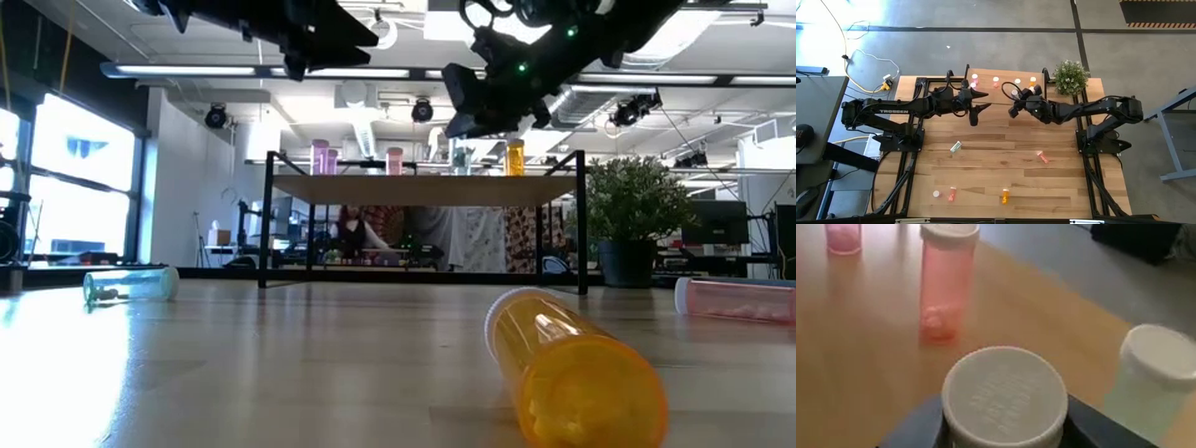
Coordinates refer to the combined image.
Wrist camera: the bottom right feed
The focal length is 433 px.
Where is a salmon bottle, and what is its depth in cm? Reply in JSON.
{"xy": [945, 276], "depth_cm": 19.9}
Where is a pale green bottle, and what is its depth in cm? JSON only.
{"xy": [998, 443], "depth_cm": 8.2}
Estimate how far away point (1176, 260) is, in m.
2.58
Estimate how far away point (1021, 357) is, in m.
0.10
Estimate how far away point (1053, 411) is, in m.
0.09
